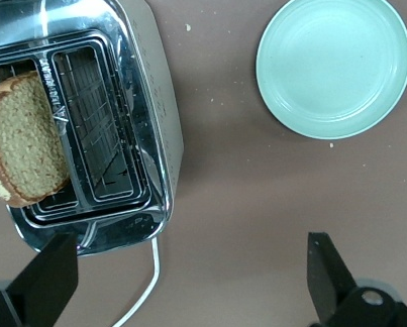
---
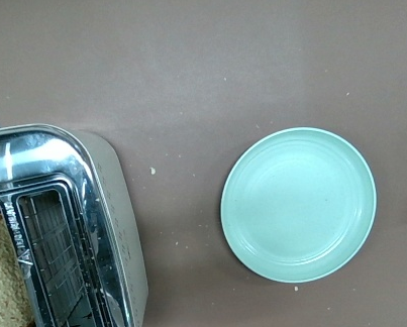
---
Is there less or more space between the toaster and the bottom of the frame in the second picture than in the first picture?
Less

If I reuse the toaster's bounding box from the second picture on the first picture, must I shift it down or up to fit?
Up

